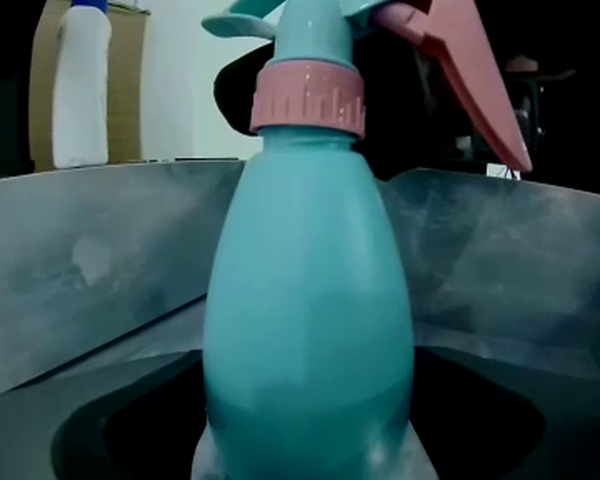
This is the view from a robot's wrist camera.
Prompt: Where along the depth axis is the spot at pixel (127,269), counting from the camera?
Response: 16.9 cm.

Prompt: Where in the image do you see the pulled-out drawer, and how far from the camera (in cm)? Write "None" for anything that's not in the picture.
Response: None

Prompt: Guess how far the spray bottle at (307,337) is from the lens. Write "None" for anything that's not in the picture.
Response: 5.5 cm.

